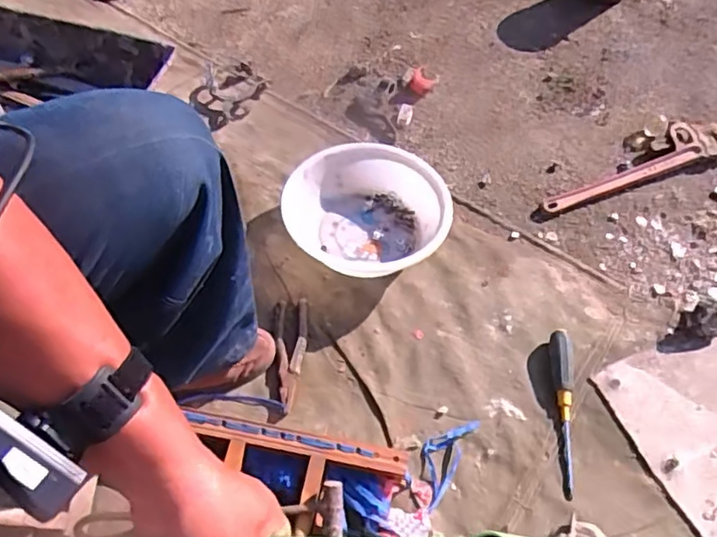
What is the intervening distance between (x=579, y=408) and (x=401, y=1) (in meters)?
1.03

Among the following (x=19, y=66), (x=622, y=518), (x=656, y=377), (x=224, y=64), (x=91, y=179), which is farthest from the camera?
(x=224, y=64)

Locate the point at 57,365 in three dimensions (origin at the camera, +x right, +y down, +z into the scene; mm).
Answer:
(-182, 59, 372)

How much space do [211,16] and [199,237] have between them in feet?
3.53

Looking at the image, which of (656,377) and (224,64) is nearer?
(656,377)

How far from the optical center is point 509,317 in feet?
3.02

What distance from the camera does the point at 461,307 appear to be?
0.93 meters

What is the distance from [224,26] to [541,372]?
102.5 cm

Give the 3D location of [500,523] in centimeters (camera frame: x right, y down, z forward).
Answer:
(17.8, 32.0, 75.7)

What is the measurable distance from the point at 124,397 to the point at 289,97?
0.93m

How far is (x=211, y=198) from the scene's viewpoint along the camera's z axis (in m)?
0.49

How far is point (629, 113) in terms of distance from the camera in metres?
1.17

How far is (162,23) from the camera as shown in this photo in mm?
1343

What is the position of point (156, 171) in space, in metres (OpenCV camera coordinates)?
(-0.146, -0.071, 0.445)

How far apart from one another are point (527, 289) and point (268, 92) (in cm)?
63.6

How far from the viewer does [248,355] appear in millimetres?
843

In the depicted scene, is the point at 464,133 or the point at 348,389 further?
the point at 464,133

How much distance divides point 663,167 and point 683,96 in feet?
0.71

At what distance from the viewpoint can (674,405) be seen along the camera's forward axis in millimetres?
829

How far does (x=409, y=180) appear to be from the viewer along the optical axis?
1008 millimetres

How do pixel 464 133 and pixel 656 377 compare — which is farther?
pixel 464 133

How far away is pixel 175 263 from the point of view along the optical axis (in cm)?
47.7

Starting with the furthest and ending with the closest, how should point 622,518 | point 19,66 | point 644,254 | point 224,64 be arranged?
point 224,64 → point 19,66 → point 644,254 → point 622,518
